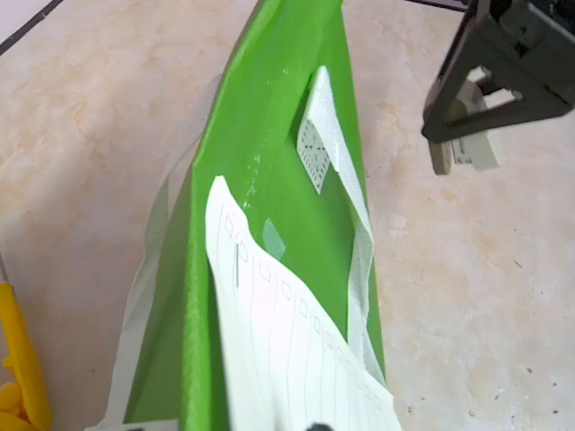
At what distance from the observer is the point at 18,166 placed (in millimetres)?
392

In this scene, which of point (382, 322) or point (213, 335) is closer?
point (213, 335)

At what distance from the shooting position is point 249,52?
0.147 metres

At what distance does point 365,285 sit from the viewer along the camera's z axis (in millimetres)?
270

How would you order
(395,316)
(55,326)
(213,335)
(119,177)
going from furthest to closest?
(119,177), (395,316), (55,326), (213,335)

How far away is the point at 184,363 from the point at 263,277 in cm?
3.9

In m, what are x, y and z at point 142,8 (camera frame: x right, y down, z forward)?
(-0.195, -0.258, 0.564)

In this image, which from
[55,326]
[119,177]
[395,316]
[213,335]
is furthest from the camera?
[119,177]

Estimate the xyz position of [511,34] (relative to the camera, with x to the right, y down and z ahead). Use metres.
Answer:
(0.109, -0.085, 0.240)

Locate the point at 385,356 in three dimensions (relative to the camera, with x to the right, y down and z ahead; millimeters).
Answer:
(66, 93, 333)

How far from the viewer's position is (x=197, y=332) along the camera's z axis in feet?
0.288

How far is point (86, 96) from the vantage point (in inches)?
18.01

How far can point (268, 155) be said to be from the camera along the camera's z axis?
15.6 centimetres

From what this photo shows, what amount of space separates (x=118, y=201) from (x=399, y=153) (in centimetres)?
27.1

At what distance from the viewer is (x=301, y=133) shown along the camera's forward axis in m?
0.185

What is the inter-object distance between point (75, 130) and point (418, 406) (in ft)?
1.246

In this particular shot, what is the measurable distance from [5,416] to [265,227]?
221 millimetres

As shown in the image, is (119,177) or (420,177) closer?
(119,177)

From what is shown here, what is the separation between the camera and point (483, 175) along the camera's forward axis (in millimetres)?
446

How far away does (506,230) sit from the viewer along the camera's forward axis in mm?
411

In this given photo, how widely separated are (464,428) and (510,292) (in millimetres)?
112

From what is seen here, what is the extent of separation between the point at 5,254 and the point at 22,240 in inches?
0.65
